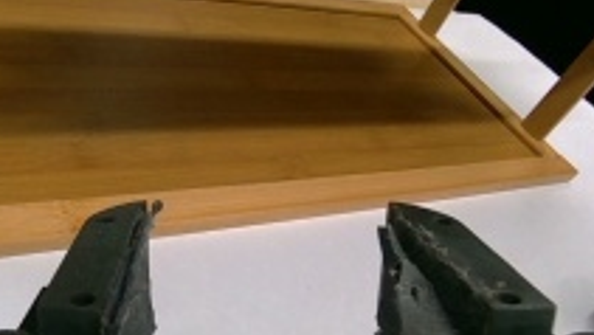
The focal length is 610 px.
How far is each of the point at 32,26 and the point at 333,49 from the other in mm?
226

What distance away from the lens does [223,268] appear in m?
0.275

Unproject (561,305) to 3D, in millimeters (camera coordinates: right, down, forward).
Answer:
(150, 80, 364)

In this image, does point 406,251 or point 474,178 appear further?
point 474,178

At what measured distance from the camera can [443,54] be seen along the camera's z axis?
548 millimetres

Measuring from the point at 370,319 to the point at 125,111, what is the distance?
165 mm

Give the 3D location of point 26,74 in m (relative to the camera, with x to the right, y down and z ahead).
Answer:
(-0.141, -0.049, 0.309)

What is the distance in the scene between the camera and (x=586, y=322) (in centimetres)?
36.2

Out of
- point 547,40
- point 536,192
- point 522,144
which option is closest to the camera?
point 536,192

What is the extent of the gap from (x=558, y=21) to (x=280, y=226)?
1065 mm

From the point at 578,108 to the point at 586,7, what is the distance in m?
0.662

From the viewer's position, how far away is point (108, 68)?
0.342 m

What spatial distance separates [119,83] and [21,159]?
0.291 feet

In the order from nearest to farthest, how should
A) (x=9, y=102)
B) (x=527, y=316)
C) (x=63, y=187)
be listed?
(x=527, y=316), (x=63, y=187), (x=9, y=102)

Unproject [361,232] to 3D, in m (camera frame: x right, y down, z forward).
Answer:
(0.034, 0.036, 0.337)

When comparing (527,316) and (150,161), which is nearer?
(527,316)

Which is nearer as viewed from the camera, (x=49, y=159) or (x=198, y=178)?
(x=49, y=159)

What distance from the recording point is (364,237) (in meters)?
0.334

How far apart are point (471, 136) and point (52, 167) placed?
30.9 centimetres

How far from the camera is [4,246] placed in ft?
0.740

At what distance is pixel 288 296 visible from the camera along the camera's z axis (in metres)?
0.279

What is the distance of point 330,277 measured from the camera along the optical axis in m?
0.300

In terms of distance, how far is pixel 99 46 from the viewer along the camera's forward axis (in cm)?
35.6
